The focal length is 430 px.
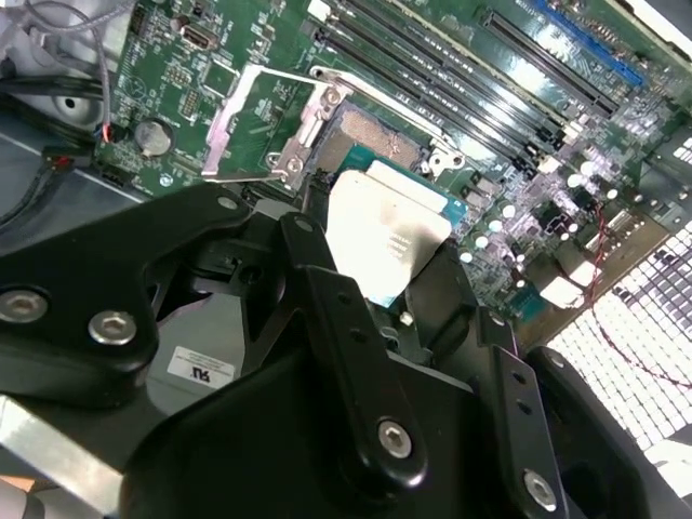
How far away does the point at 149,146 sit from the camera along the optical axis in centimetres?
24.8

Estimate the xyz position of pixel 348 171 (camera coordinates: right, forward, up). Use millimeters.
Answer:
(1, 135, 27)

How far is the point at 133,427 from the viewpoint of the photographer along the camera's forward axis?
0.200ft

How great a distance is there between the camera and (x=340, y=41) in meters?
0.218

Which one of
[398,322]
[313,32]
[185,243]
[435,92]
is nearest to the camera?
[185,243]

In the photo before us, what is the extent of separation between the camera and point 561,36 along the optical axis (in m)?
0.214

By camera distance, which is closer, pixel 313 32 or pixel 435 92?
pixel 313 32

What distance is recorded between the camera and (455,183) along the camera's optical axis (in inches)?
10.30

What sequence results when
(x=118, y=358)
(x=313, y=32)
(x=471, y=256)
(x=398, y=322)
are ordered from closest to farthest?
(x=118, y=358)
(x=313, y=32)
(x=471, y=256)
(x=398, y=322)

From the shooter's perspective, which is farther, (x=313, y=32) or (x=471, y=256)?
(x=471, y=256)

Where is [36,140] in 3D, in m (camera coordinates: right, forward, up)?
(-0.186, 0.254, 0.071)

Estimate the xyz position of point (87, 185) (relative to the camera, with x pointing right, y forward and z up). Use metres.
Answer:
(-0.153, 0.252, 0.043)

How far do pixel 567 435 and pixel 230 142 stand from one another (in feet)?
0.729

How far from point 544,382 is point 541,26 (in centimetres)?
18.6

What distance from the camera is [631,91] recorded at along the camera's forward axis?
0.228 m

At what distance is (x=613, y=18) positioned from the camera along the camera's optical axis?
0.530 ft

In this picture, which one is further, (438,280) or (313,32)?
(313,32)

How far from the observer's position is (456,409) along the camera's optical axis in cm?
8.5

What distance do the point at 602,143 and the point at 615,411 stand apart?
14.9 cm

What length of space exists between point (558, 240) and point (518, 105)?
9.8 cm

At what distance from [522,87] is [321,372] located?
0.215m

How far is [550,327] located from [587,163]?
0.356 ft

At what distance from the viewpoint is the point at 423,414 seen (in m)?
0.079
